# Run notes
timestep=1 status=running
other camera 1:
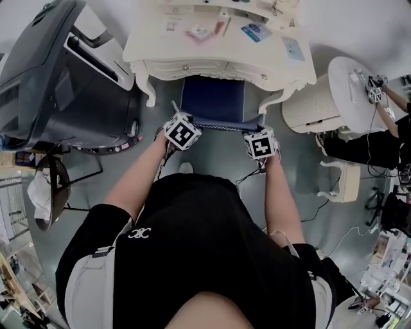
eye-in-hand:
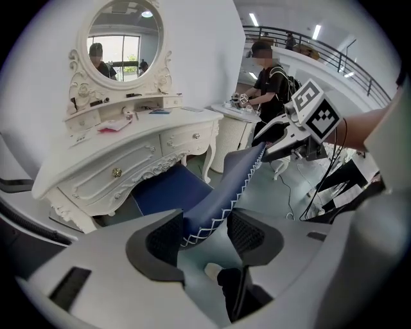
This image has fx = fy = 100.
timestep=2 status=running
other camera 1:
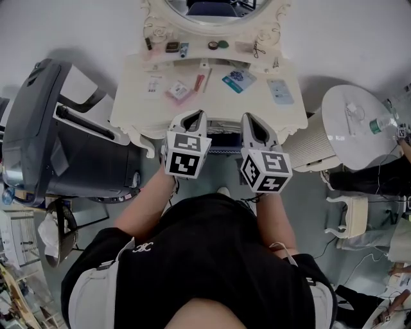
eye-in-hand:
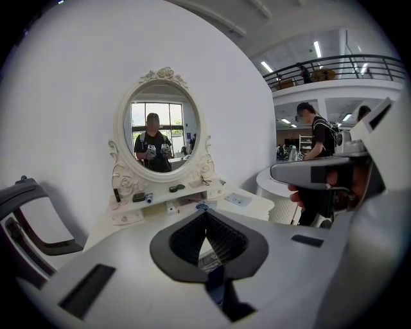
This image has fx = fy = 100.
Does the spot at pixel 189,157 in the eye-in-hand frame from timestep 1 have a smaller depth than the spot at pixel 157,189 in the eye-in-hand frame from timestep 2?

no

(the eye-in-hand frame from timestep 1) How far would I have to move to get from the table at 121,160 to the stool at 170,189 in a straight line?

0.334 m

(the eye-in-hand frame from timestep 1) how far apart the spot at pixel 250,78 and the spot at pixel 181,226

6.810 m

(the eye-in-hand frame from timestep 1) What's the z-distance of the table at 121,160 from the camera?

0.260 m

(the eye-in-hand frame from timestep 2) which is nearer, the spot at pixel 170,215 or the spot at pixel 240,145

the spot at pixel 170,215

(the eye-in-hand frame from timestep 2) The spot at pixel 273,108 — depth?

1.335 m

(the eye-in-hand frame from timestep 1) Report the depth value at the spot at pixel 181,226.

0.080 m

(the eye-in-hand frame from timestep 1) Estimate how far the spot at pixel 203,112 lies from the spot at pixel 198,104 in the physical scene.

0.475 m

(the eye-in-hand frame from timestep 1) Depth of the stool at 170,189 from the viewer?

0.545 m

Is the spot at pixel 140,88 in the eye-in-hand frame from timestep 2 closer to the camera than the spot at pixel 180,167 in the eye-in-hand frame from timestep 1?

yes

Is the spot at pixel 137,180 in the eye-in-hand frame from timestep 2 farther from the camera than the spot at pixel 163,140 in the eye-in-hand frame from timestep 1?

yes

